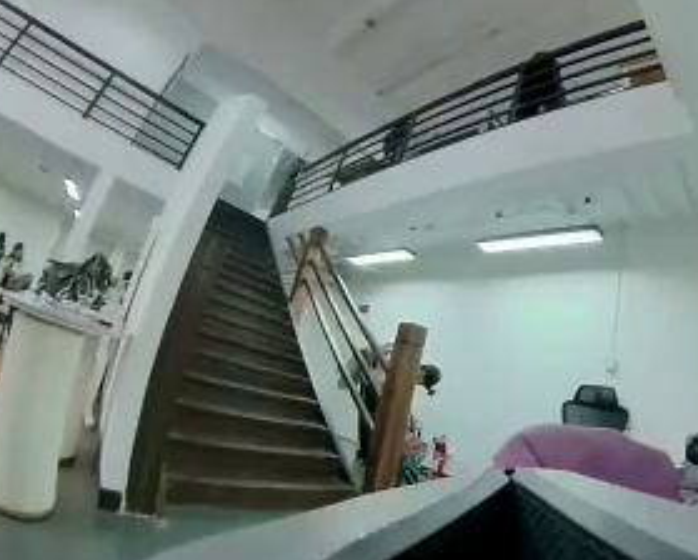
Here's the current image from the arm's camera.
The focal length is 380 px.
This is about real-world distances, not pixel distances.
Distance between the point at [243, 48] and the point at [268, 211] please
Use a full sentence. A string stretched from the point at [243, 48] to the point at [268, 211] would measure 2.71 meters.
Figure out the depth difference between the point at [268, 211] and the closer point at [394, 201]
Use a full sentence. In this image, the point at [268, 211] is behind the point at [394, 201] by roughly 3.51 meters.
Is the point at [516, 403] farther from the camera than the point at [243, 48]? no
please estimate depth for the point at [551, 166]
Use a full sentence. Looking through the camera, the point at [551, 166] is about 2.13 meters away.
How far from the camera would you say the point at [479, 381] is? Use a full sentence. The photo places the point at [479, 381] at a depth of 3.44 meters.
How far away does the point at [253, 411] sit from the point where this was shot? Use a full sentence. The estimated depth of the point at [253, 411] from the camera is 2.74 meters.
So how far is the point at [516, 403] from the point at [551, 166]? Use a full sentence. From the point at [516, 403] to the point at [551, 166] it is 2.09 meters.
